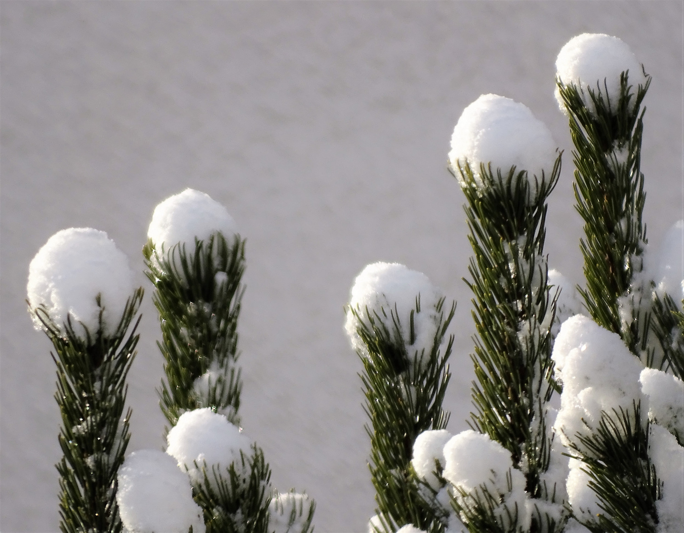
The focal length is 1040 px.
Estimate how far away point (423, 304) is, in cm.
64.0
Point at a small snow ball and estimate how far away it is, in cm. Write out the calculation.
Pixel: (80, 281)
Edges: (44, 245), (120, 321)
Span in the image = sqrt((120 - 44)^2 + (321 - 245)^2) = 107 px
True span ≈ 6.2 cm
Depth = focal length * true span / span in the image = 1040 * 6.2 / 107 = 60.3 cm
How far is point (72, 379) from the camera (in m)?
0.609
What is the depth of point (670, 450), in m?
0.574
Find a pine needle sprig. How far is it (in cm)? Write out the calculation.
Pixel: (610, 203)
Edges: (604, 82), (637, 355)
Span in the image = sqrt((637 - 604)^2 + (355 - 82)^2) = 275 px
True span ≈ 16.7 cm
Depth = focal length * true span / span in the image = 1040 * 16.7 / 275 = 63.2 cm
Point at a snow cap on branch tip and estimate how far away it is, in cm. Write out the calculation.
Pixel: (593, 377)
Edges: (589, 318), (589, 454)
Span in the image = 454 - 318 = 136 px
True span ≈ 7.3 cm
Depth = focal length * true span / span in the image = 1040 * 7.3 / 136 = 55.8 cm
